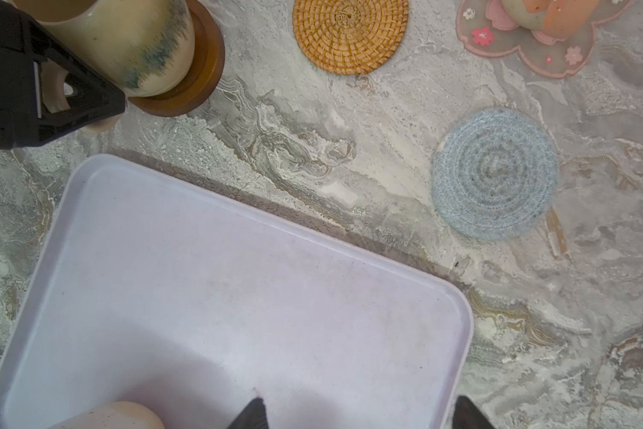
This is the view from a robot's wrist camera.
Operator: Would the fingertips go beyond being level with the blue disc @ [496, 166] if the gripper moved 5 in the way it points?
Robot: nope
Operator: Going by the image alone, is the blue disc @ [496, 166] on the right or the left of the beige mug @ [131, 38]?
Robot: right
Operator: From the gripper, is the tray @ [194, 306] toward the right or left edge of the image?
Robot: left
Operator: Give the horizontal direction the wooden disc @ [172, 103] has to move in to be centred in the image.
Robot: right
